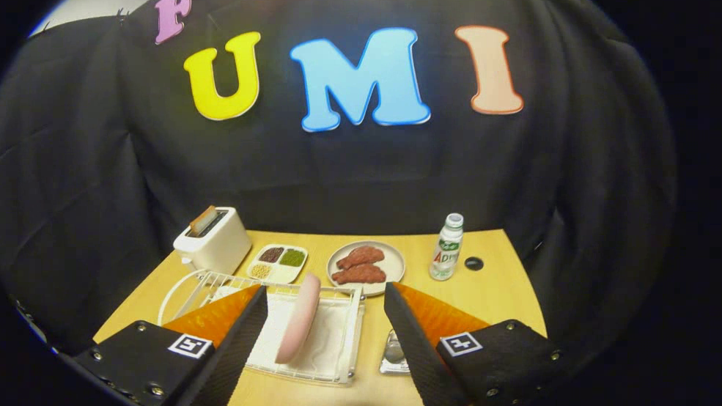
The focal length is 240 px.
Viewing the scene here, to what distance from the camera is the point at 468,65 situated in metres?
0.487

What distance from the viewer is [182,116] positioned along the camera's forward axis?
1.979ft

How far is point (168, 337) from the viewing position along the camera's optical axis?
56 millimetres

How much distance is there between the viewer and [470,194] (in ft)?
2.256

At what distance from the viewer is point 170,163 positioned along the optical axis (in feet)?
2.313

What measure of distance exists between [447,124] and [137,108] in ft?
3.755

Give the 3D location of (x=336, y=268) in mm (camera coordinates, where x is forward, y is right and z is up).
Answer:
(616, -61, -201)

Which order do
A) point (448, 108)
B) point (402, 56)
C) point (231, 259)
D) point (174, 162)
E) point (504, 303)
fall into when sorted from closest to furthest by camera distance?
point (504, 303) < point (402, 56) < point (448, 108) < point (231, 259) < point (174, 162)

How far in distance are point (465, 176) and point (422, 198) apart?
5.99 inches

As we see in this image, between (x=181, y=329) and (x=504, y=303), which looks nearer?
(x=181, y=329)

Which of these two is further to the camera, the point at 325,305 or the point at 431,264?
the point at 431,264

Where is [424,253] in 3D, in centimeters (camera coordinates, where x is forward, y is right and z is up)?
(66.9, 18.5, -16.9)

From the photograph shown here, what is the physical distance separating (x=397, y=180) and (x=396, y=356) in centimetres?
51.9

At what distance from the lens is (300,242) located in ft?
2.469

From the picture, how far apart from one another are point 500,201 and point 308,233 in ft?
2.172

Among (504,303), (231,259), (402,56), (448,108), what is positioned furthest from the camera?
(231,259)

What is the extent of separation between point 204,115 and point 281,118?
0.913 feet

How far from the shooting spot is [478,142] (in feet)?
1.970

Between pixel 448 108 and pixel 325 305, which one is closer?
pixel 325 305

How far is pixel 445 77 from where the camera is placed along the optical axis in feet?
1.689

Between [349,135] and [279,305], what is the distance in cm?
53.2

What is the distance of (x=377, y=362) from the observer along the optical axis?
36.0 centimetres

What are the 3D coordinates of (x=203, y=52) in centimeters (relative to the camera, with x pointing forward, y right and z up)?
(48.2, -47.6, 54.5)
